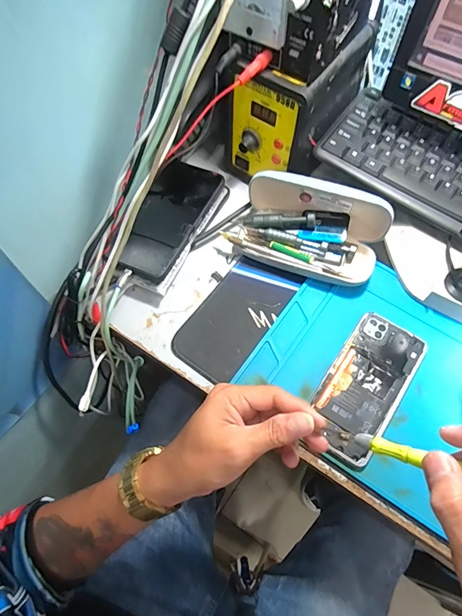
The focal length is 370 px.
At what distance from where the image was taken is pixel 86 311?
419 mm

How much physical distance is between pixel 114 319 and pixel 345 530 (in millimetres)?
403

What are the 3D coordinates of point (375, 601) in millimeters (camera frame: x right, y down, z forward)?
(177, 360, 414)

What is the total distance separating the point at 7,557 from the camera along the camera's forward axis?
0.305 m

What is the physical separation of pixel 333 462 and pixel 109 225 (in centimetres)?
31.6

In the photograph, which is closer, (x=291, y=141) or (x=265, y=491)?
(x=291, y=141)

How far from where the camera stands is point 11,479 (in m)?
0.523

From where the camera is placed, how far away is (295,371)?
389 millimetres

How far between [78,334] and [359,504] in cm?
43.8

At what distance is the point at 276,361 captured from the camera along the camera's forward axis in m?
0.393

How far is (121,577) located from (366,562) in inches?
12.01

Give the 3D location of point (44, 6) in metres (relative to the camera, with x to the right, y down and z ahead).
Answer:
(-0.137, -0.219, 0.302)

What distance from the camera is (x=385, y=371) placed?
0.380 m

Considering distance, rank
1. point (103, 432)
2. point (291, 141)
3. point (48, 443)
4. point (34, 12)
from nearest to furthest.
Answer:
point (34, 12), point (291, 141), point (48, 443), point (103, 432)

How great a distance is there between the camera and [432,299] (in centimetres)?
41.4

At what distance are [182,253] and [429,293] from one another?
280 millimetres

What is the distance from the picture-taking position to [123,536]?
31.3 cm

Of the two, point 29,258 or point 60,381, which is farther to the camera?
point 60,381

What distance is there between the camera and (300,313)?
42.1 cm

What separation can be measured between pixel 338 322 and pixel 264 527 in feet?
2.482

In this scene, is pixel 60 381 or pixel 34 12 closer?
pixel 34 12

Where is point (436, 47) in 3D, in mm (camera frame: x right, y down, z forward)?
(198, -247, 392)

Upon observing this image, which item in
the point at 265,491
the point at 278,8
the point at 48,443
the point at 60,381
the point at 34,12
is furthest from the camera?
the point at 265,491
